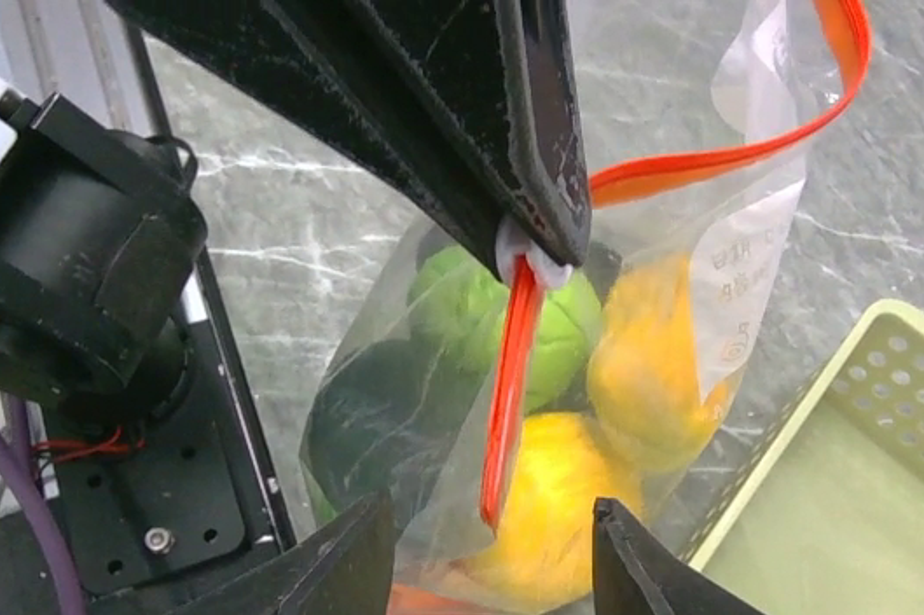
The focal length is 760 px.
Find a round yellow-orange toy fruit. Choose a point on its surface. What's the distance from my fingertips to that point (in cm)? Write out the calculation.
Where the fingertips would meet: pixel (489, 511), depth: about 14.9 cm
Round yellow-orange toy fruit: pixel (533, 568), depth: about 25.6 cm
Forward = object depth - fingertip depth = 25.6 - 14.9 = 10.7 cm
Right of the fingertips: about 1.1 cm
Down from the fingertips: about 3.3 cm
Total distance = sqrt(forward^2 + right^2 + down^2) = sqrt(10.7^2 + 1.1^2 + 3.3^2) = 11.3 cm
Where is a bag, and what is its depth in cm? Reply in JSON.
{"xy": [573, 432], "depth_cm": 26.4}
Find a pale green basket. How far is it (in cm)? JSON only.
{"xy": [882, 533], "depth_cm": 39.8}
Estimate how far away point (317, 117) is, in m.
0.104
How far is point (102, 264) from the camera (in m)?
0.237
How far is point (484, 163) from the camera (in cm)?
10.9
